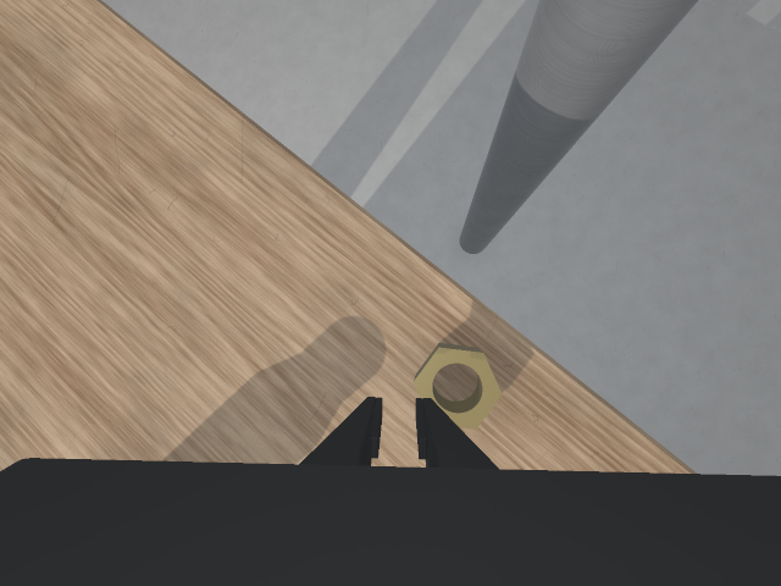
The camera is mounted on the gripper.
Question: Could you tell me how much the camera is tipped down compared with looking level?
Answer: 82 degrees

